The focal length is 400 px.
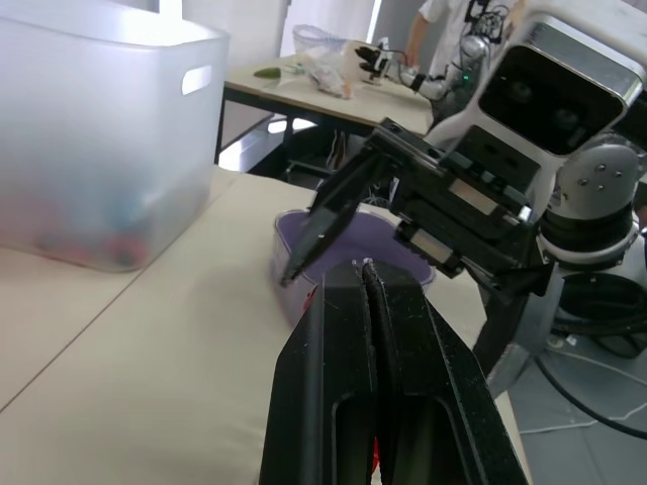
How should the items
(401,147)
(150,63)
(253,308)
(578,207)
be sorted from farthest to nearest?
1. (253,308)
2. (150,63)
3. (578,207)
4. (401,147)

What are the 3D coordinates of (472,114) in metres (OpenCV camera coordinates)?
(0.056, -0.048, 0.148)

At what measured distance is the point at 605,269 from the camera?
0.27 metres

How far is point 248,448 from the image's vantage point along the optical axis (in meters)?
0.28

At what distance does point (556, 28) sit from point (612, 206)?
6.83 inches

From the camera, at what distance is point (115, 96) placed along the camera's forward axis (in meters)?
0.32

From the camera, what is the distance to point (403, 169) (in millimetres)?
162

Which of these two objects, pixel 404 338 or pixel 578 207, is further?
pixel 578 207

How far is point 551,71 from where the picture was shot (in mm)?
120

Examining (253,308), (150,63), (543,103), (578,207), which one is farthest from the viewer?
(253,308)

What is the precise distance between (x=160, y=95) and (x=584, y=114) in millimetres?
337

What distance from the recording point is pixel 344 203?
154mm

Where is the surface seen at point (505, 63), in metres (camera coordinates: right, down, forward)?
(0.058, -0.057, 0.126)

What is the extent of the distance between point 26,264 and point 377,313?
446mm

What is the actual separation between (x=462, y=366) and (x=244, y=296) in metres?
0.38

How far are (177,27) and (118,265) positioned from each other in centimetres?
30.7

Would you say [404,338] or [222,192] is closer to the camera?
[404,338]

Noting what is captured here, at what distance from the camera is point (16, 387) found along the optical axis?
28.7 cm

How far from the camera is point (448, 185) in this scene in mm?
157

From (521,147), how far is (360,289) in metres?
0.10

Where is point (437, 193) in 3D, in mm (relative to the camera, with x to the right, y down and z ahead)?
(46, -20, 161)

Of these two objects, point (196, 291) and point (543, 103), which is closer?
point (543, 103)

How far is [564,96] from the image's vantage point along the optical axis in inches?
4.88
